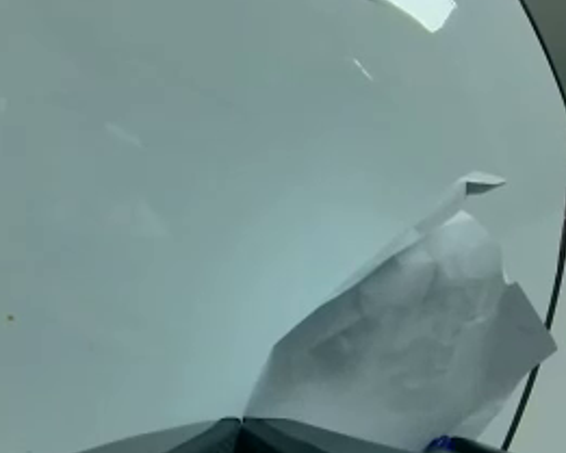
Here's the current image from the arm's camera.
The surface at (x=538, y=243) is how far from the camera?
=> 13.4in
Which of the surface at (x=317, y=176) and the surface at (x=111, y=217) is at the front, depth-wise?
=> the surface at (x=111, y=217)
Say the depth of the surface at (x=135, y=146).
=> 4.3in
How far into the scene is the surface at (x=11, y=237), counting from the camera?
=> 3.3in
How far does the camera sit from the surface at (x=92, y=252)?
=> 3.9in
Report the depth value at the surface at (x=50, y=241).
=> 3.6in
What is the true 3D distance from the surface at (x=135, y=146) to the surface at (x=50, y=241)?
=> 1.8in
